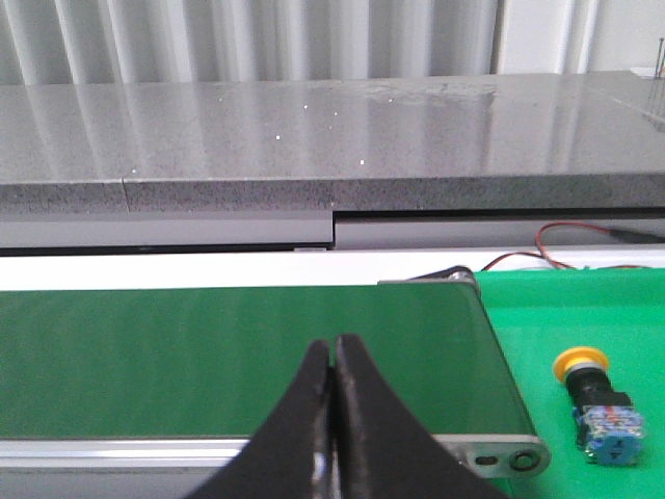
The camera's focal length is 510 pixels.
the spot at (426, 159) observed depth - 592 millimeters
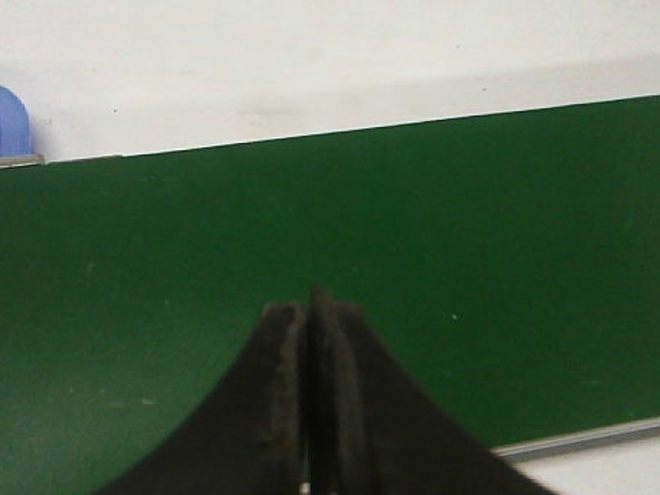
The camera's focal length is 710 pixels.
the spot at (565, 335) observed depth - 299 millimeters
